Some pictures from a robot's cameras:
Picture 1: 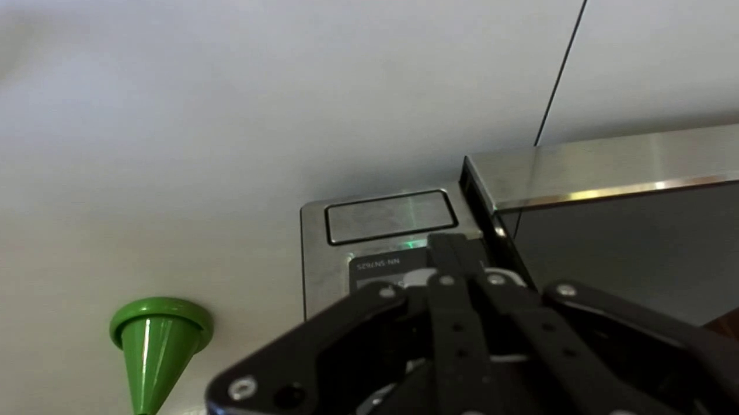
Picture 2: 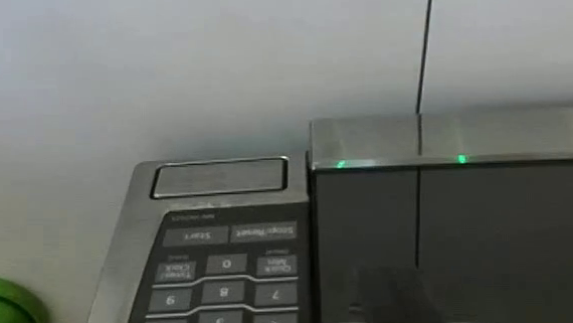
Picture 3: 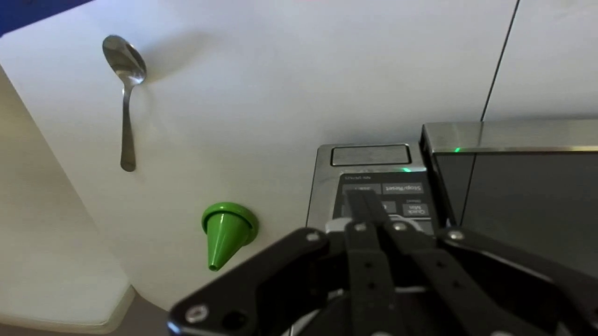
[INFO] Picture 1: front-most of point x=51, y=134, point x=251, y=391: point x=251, y=391
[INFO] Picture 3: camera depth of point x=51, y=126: 368 mm
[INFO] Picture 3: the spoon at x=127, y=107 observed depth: 340 mm
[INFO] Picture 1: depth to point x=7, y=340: 312 mm
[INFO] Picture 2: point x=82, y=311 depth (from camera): 461 mm
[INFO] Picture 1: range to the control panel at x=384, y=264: 198 mm
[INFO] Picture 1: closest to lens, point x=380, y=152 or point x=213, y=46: point x=213, y=46
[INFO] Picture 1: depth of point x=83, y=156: 219 mm
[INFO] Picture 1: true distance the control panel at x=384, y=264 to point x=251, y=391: 118 mm
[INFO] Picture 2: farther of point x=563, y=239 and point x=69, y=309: point x=69, y=309
